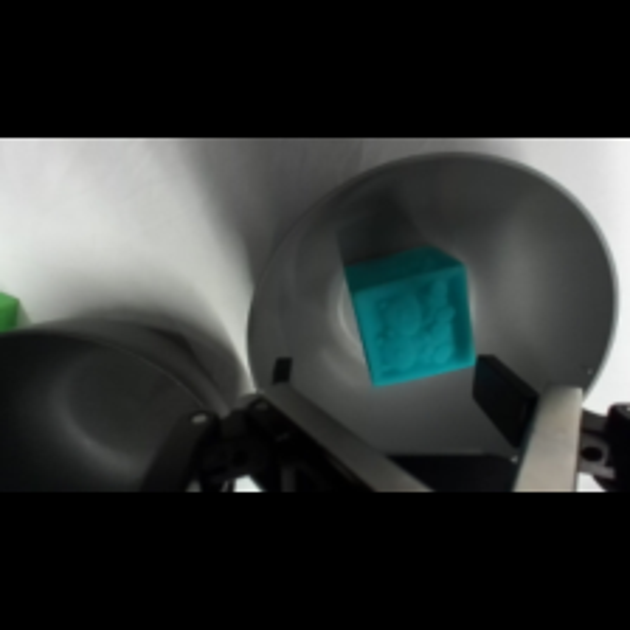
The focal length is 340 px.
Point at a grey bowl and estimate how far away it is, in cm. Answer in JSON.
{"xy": [549, 240], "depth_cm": 17.1}
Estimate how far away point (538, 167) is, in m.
0.191
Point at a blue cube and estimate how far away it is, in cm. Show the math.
Location: (412, 316)
Opposite edges: (357, 327), (469, 301)
Size in pixels = √((469 - 357)² + (327 - 301)²) = 115 px
Real size ≈ 5.7 cm
Distance = focal length · real size / size in pixels = 340 · 5.7 / 115 = 16.9 cm
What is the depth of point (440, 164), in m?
0.147
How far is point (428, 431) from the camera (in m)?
0.213
